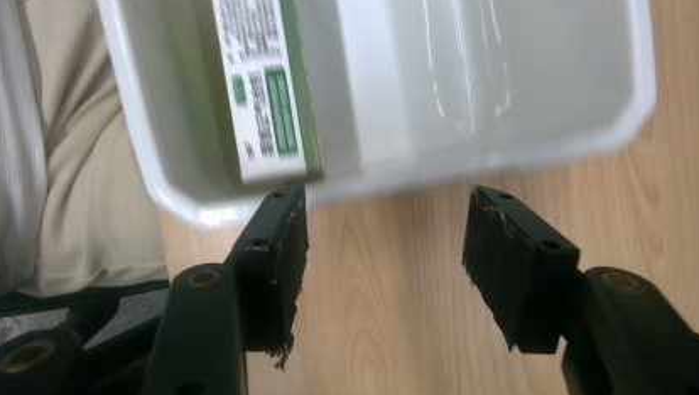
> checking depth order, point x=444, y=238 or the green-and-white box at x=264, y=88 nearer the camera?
the green-and-white box at x=264, y=88
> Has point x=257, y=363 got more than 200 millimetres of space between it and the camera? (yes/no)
yes
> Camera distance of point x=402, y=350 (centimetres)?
26.3 centimetres
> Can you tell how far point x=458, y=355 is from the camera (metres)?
0.265 metres
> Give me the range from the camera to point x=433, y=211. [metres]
0.256 metres
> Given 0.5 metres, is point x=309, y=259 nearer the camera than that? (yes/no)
yes
